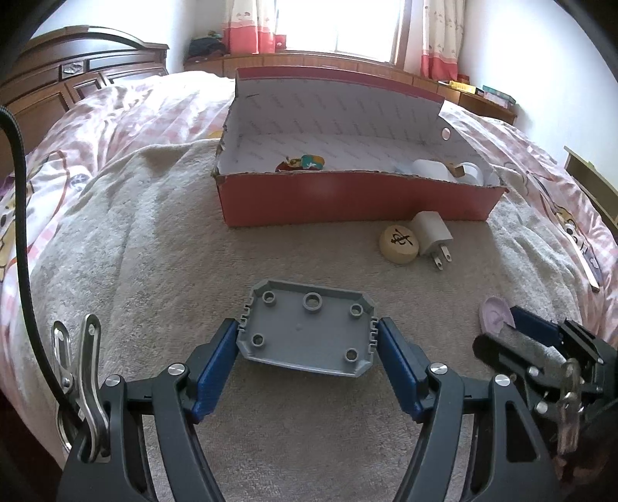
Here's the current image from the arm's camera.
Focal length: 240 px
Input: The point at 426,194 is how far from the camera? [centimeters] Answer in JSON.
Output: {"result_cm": 16.7}
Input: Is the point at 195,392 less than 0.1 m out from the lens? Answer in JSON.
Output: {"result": true}
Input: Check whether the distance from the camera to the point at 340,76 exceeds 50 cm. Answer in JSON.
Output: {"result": false}
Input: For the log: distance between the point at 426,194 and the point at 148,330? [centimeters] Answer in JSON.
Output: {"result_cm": 22.1}
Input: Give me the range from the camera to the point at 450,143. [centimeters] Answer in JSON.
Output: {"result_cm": 25.6}
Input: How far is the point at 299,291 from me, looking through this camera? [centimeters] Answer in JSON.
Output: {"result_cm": 12.4}
